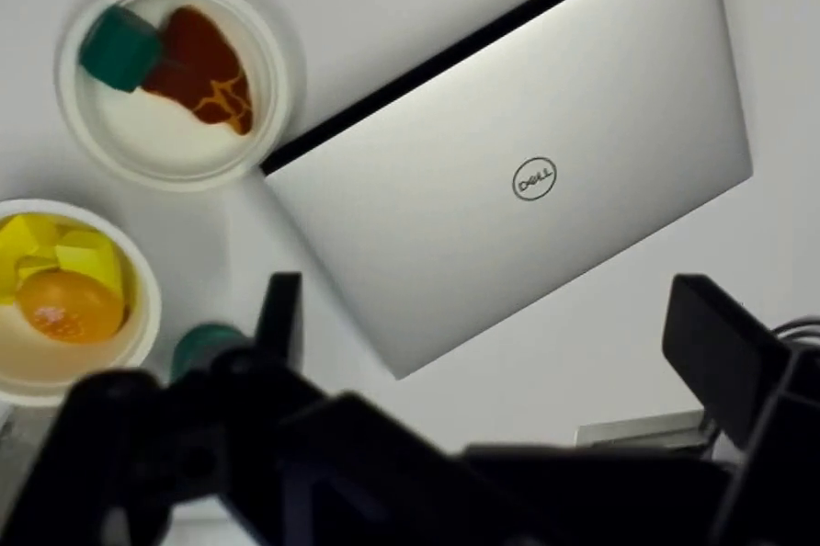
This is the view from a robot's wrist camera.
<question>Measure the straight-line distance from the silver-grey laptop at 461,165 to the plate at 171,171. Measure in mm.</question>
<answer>209 millimeters</answer>
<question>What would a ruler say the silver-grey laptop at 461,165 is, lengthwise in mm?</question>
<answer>349 millimeters</answer>
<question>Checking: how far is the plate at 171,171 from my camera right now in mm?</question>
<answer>483 millimeters</answer>
